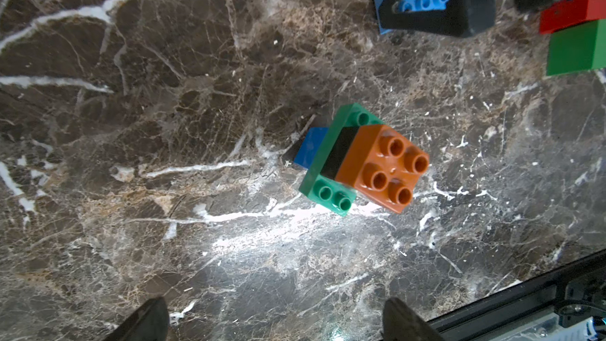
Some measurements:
**gap between jaw tips and the blue brick at <315, 135>?**
0.128 m

**For this image, determine the depth of the orange square brick at <384, 164>.**
0.112 m

**Must the end effector translate rightward to align with the orange square brick at <384, 164>? Yes or no?**
yes

**Up-down offset from the TCP line to the orange square brick at <384, 164>, per the wrist camera?**
0.043 m up

